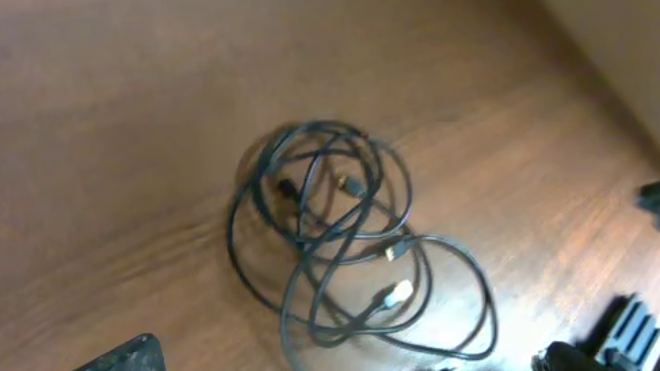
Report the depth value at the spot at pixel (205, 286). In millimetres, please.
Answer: Around 371 millimetres.
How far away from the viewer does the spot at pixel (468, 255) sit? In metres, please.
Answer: Maybe 0.487 metres.
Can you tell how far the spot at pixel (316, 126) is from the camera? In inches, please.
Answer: Maybe 19.1 inches.
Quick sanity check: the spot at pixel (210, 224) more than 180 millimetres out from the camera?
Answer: Yes.
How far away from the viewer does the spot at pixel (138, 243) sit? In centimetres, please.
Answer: Around 36.7 centimetres.
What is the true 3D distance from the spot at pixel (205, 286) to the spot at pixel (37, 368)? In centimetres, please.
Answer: roughly 12.3 centimetres
